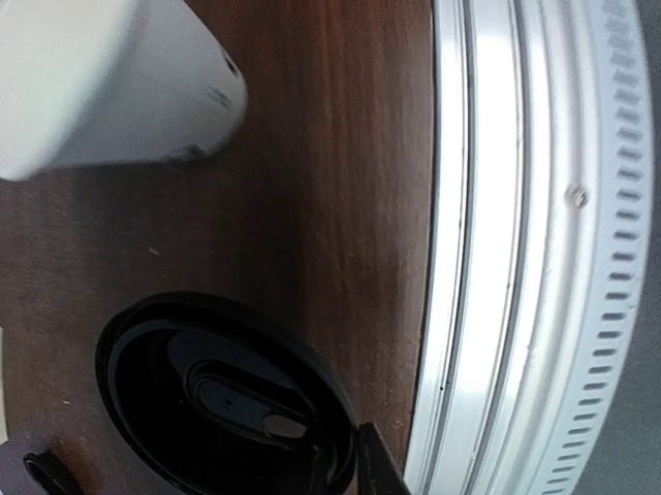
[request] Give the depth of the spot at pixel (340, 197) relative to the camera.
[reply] 16.6 centimetres.
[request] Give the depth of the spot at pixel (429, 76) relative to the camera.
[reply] 14.9 centimetres.
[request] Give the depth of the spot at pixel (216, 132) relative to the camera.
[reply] 14.8 centimetres.
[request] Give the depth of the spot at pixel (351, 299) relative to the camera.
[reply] 17.3 centimetres.
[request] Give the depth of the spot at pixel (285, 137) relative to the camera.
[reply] 16.5 centimetres.
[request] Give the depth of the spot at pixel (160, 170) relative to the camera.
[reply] 17.7 centimetres.
